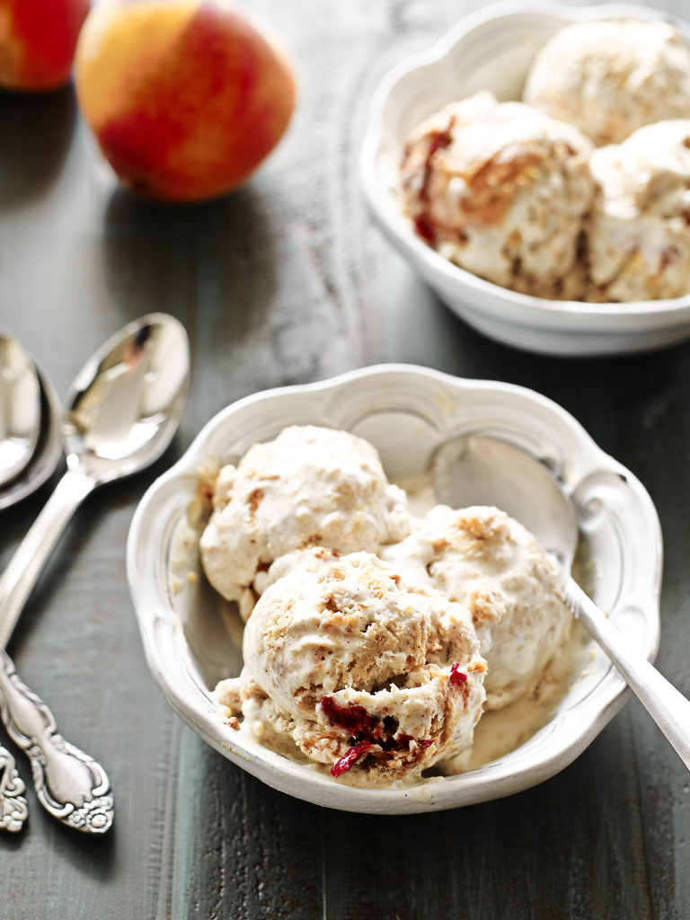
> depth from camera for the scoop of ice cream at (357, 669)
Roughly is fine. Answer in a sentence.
It's roughly 33 cm from the lens.
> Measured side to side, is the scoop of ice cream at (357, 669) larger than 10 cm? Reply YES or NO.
NO
